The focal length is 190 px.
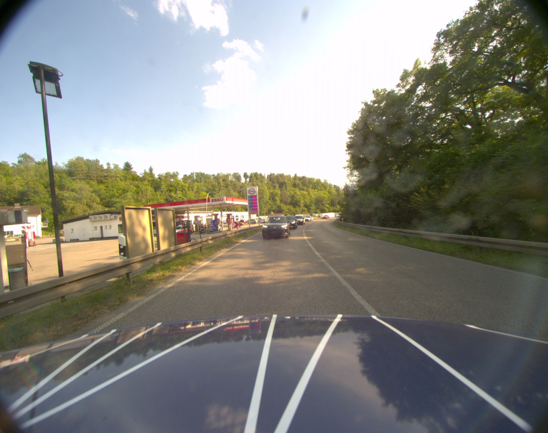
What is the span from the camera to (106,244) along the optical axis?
23.3 metres

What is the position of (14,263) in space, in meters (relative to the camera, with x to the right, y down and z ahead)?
(-18.60, 3.18, 13.74)

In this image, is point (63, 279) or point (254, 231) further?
point (254, 231)

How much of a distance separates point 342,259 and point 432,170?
1508 cm

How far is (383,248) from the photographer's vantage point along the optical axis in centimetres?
948

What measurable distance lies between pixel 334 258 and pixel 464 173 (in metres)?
14.2

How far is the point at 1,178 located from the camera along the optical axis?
64113 millimetres

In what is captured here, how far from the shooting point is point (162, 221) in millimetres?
7598

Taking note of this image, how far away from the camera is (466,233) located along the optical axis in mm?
8895

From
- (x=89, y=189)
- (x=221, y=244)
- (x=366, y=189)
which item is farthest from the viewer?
(x=89, y=189)

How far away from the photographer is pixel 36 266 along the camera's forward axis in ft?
29.0

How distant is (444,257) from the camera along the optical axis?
7.08m

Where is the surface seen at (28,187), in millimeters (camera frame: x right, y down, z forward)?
(-85161, -10813, 66480)

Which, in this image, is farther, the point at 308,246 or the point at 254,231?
the point at 254,231

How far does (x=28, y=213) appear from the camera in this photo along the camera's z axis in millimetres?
52514

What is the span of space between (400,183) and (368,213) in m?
4.57

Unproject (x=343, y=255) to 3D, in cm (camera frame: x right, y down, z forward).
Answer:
(280, 151, 782)

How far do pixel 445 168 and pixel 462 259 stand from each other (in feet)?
42.7

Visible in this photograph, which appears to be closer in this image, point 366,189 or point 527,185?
point 527,185

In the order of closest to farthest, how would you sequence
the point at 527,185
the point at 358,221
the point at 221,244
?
the point at 527,185 → the point at 221,244 → the point at 358,221

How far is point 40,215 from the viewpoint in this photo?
178 feet

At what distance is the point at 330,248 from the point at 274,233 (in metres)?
4.36

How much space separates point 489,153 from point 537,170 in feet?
33.4
